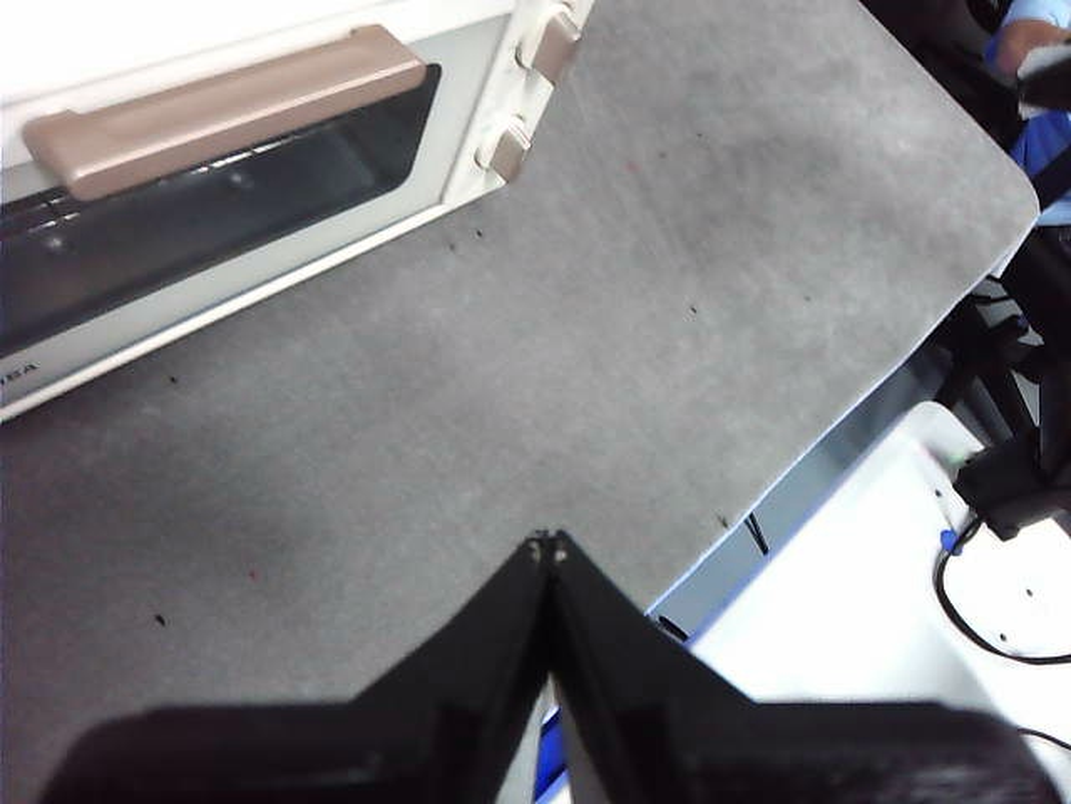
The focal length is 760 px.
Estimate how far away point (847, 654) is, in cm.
46.6
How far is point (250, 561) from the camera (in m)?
0.370
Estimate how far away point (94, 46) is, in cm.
22.7
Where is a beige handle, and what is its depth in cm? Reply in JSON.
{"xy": [102, 151], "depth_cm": 22.3}
